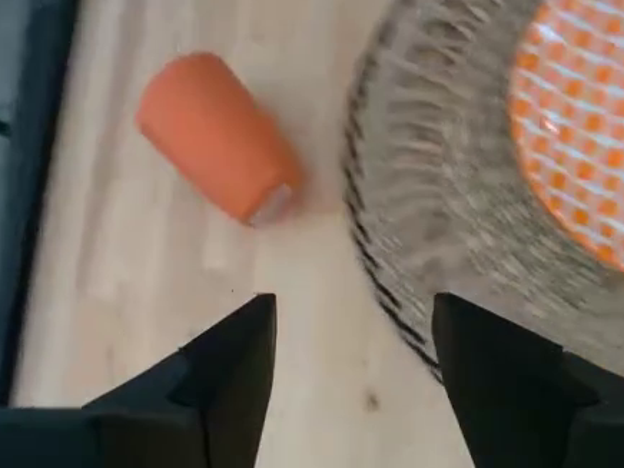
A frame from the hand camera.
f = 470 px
the cup at 216,136 distance from lens: 11 inches.
the spot at pixel 276,236 distance from lens: 13 inches.
the spot at pixel 401,32 distance from lens: 12 inches.
the spot at pixel 560,66 distance from lens: 10 inches.
the spot at pixel 281,254 distance from lens: 13 inches.
the spot at pixel 49,135 distance from lens: 17 inches.
measured distance the cup at 216,136 to the spot at pixel 462,460: 9 inches.
